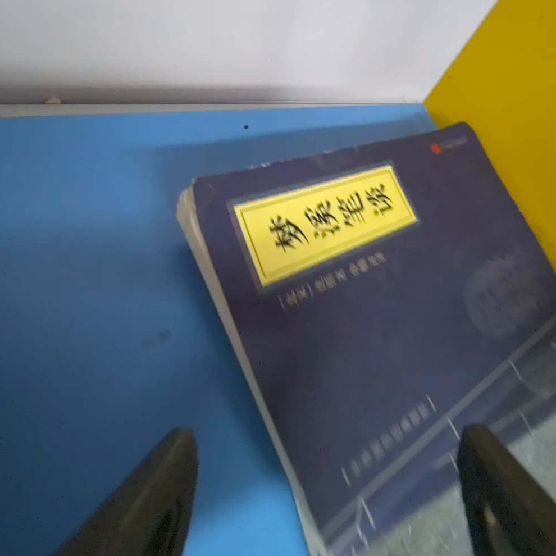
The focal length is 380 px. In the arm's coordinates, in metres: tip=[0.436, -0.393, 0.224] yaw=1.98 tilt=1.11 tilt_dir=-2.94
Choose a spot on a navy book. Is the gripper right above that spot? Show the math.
Navy book: at (393, 302)
Spot straight below the gripper: (257, 470)
Gap right in the picture ≈ 0.046 m
Gap up in the picture ≈ 0.058 m
Picture right, in the arm's axes = (cos(yaw), sin(yaw)) = (cos(1.98), sin(1.98)) = (-0.398, 0.917)
Picture up, in the arm's axes = (-sin(yaw), cos(yaw)) = (-0.917, -0.398)
Move = gap right · picture right + gap up · picture up = 0.046 · (-0.398, 0.917) + 0.058 · (-0.917, -0.398) = (-0.071, 0.019) m
New position = tip + move = (0.436, -0.393) + (-0.071, 0.019) = (0.365, -0.374) m
Length of the move = √((-0.071)² + 0.019²) = 0.073 m
Lined up (within 0.02 m)? 0.073 ≥ 0.02, so no
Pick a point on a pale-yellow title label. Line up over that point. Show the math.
Pale-yellow title label: at (303, 225)
Spot straight below the gripper: (257, 470)
Gap right in the picture ≈ 0.002 m
Gap up in the picture ≈ 0.079 m
Picture right, in the arm's axes = (cos(yaw), sin(yaw)) = (cos(1.98), sin(1.98)) = (-0.398, 0.917)
Picture up, in the arm's axes = (-sin(yaw), cos(yaw)) = (-0.917, -0.398)
Move = gap right · picture right + gap up · picture up = 0.002 · (-0.398, 0.917) + 0.079 · (-0.917, -0.398) = (-0.073, -0.030) m
New position = tip + move = (0.436, -0.393) + (-0.073, -0.030) = (0.363, -0.423) m
Length of the move = √((-0.073)² + (-0.030)²) = 0.079 m
Already lined up (within 0.02 m)? 0.079 ≥ 0.02, so no
